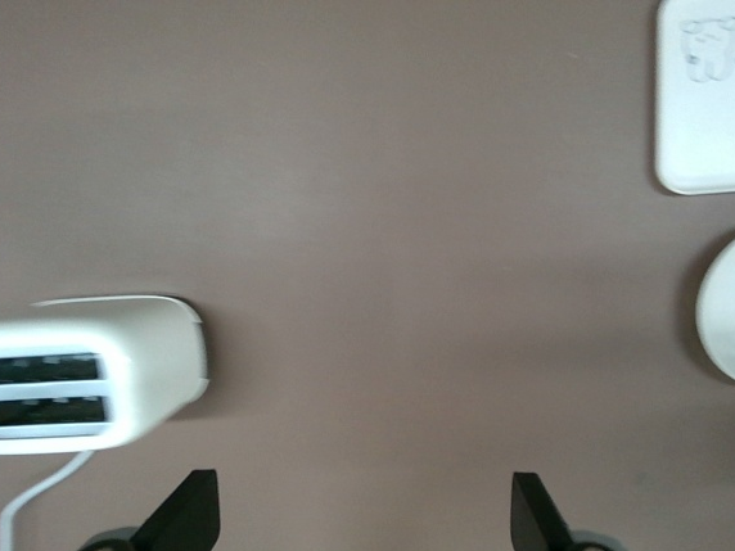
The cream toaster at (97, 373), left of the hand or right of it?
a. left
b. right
a. left
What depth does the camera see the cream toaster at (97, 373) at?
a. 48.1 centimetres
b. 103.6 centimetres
a. 48.1 centimetres
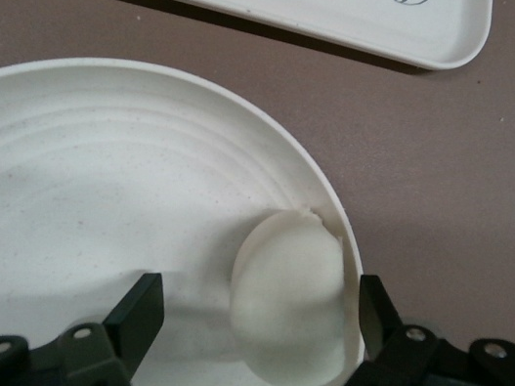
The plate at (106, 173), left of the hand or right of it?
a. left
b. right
a. left
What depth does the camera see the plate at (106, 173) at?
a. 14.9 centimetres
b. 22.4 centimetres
a. 14.9 centimetres
